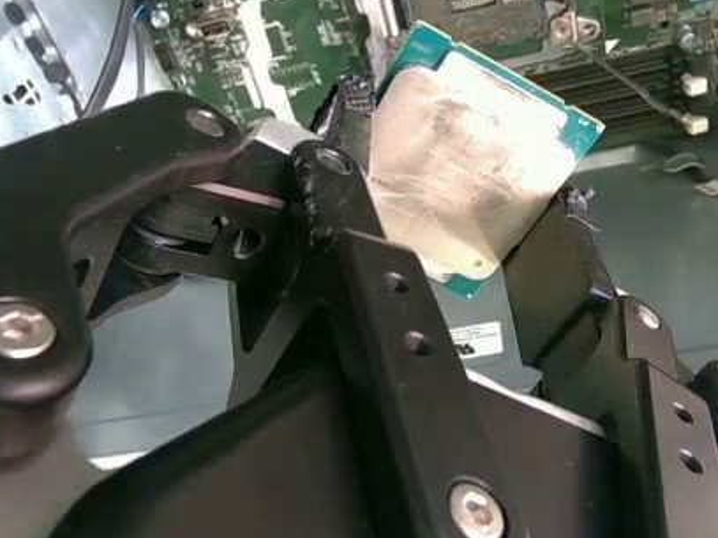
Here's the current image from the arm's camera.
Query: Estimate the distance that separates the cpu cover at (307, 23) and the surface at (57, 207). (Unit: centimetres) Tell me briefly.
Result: Roughly 24.5 cm.
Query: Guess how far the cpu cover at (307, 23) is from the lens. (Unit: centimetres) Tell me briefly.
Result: Maybe 30.1 cm.
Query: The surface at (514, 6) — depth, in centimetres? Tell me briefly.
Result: The camera is 28.5 cm from the surface at (514, 6).
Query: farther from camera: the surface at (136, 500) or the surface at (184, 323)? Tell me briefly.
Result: The surface at (184, 323) is farther.
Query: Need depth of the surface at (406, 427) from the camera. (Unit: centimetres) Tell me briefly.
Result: Around 6.8 cm.
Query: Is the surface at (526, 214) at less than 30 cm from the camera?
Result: yes
